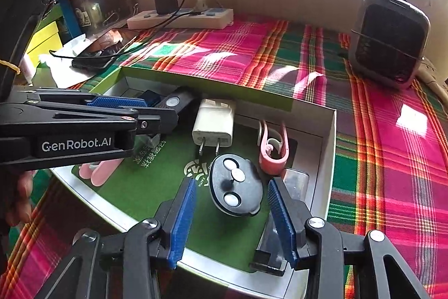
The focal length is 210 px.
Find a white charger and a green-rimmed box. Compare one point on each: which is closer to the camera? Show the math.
White charger: at (213, 127), depth ≈ 16.9 cm
Green-rimmed box: at (221, 244), depth ≈ 12.6 cm
Depths: 12.6 < 16.9
Answer: green-rimmed box
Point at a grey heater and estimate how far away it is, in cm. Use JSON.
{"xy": [389, 34], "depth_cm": 20.2}
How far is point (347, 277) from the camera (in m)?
0.101
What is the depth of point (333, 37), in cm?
36.9
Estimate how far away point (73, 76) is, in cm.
26.1
